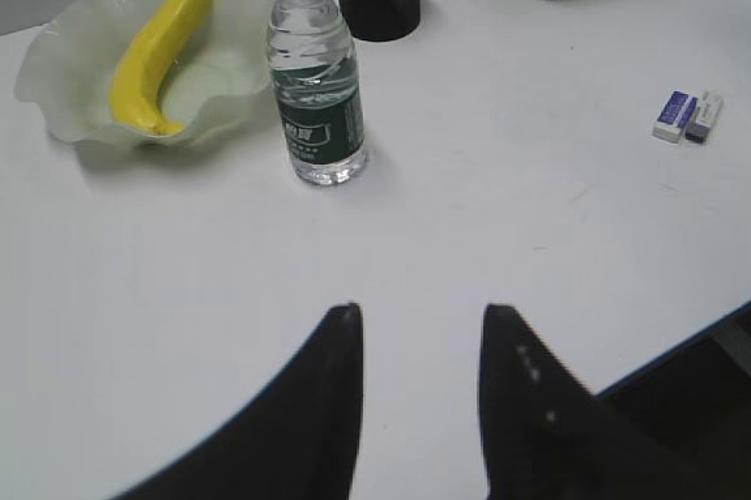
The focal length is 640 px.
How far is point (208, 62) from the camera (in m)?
0.590
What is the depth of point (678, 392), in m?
1.130
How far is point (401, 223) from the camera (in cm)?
45.7
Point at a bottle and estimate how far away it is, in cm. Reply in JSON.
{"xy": [311, 58], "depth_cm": 40.4}
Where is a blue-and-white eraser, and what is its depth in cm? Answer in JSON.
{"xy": [681, 107], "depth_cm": 51.3}
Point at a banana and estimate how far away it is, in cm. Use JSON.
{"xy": [161, 39], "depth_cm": 54.9}
